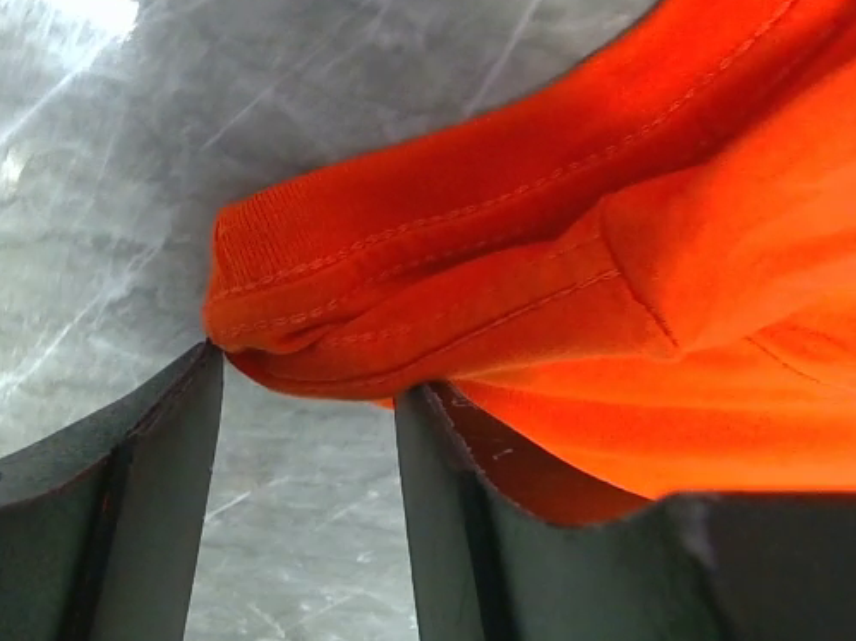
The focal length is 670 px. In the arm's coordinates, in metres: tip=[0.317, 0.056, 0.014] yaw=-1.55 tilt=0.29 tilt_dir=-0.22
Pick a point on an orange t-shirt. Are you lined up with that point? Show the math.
Orange t-shirt: pixel (635, 257)
Going straight down, the gripper lands at: (307, 359)
Gap right in the image ≈ 0.061 m
Gap up in the image ≈ 0.033 m
Image right, in the arm's axes = (cos(yaw), sin(yaw)) = (cos(-1.55), sin(-1.55)) = (0.021, -1.000)
Image up, in the arm's axes = (-sin(yaw), cos(yaw)) = (1.000, 0.021)
Move = gap right * image right + gap up * image up = 0.061 * (0.021, -1.000) + 0.033 * (1.000, 0.021) = (0.034, -0.060) m
Goal = tip + move = (0.317, 0.056) + (0.034, -0.060) = (0.351, -0.004) m
Distance to move = sqrt(0.034^2 + (-0.060)^2) = 0.069 m
Lined up (within 0.02 m)? 0.069 >= 0.02, so no
